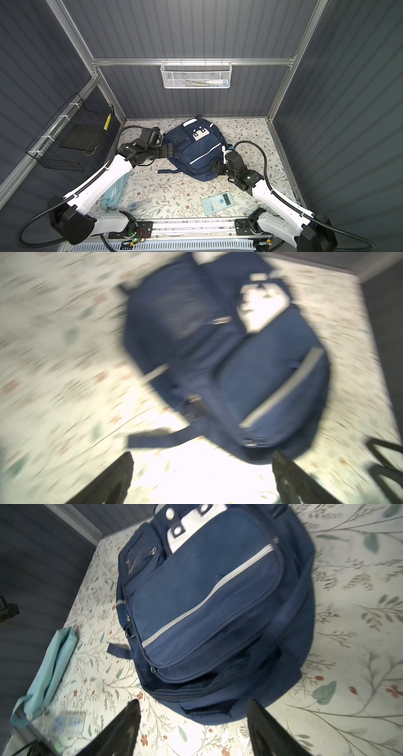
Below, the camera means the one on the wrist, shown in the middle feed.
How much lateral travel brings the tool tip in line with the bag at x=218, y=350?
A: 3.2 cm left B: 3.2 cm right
B: 3.2 cm right
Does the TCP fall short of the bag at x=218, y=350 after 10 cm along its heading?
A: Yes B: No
A: Yes
